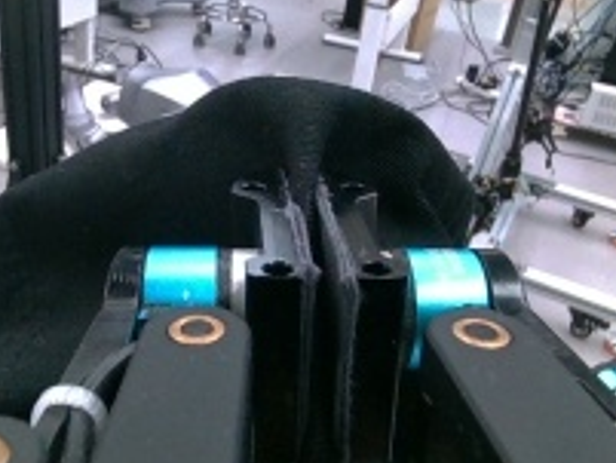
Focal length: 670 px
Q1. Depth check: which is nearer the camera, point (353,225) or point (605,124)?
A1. point (353,225)

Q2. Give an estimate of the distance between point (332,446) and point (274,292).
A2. 22 mm

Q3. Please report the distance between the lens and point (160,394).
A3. 62 mm

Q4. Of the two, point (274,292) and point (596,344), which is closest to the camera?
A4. point (274,292)

